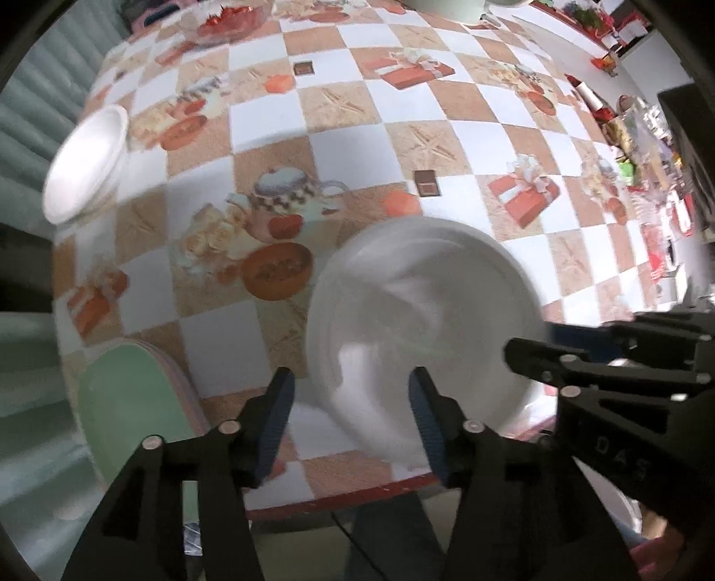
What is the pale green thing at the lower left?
An oval bowl or dish

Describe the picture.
A black two-fingered gripper reaches over a table with a checked, patterned cloth, where a large white bowl sits near its fingers and other dishes stand around the edges.

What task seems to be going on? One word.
Grasping

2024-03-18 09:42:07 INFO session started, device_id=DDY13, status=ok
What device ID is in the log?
The device ID in the log is DDY13.

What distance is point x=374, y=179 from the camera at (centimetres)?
20.0 cm

